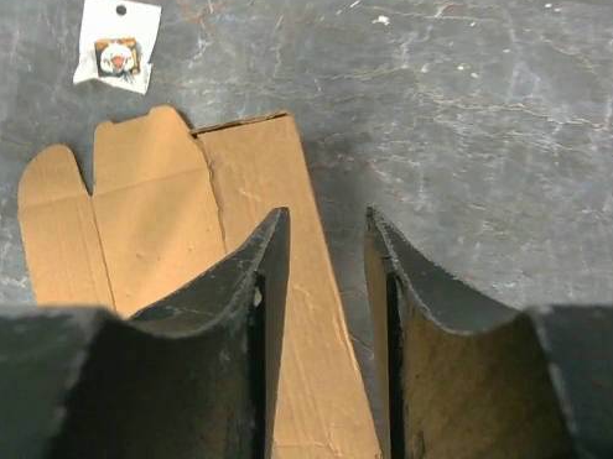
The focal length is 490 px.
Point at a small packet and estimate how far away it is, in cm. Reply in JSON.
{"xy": [118, 26], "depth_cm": 34.0}
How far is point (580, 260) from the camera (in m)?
0.327
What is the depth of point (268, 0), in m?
0.345
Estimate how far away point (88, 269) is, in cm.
33.0
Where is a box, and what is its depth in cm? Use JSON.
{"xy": [178, 198], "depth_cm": 33.4}
